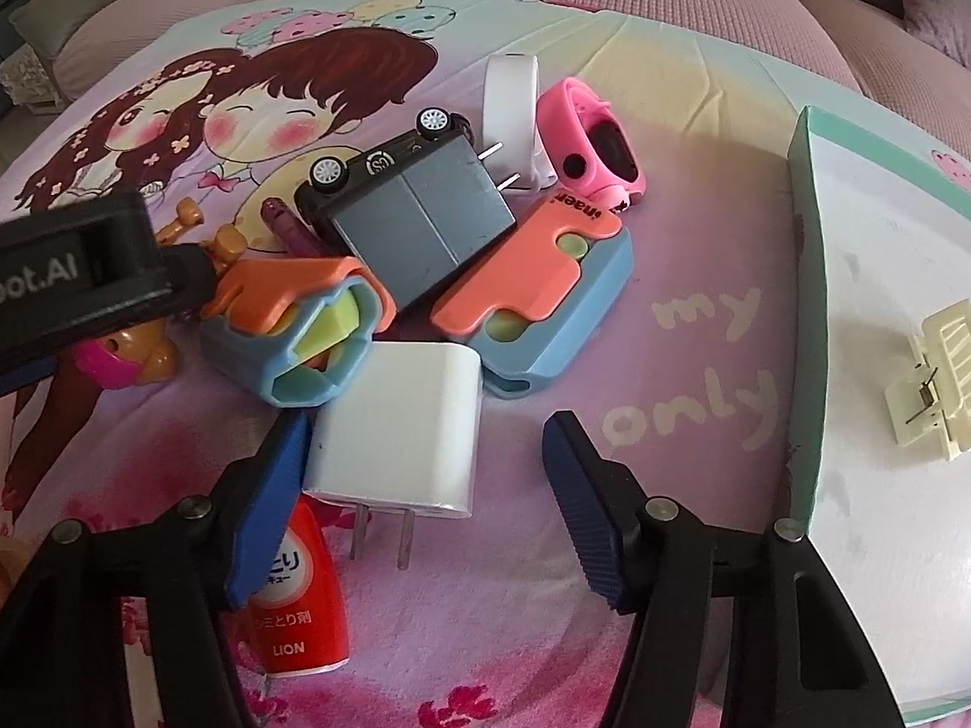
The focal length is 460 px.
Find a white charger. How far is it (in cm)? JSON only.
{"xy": [395, 441], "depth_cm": 10.4}
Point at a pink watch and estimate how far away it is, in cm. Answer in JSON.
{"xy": [584, 139], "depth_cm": 13.7}
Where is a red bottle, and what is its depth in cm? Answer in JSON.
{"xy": [295, 618], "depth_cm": 8.6}
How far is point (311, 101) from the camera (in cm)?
23.4
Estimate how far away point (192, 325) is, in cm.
16.2
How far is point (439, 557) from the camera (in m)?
0.107
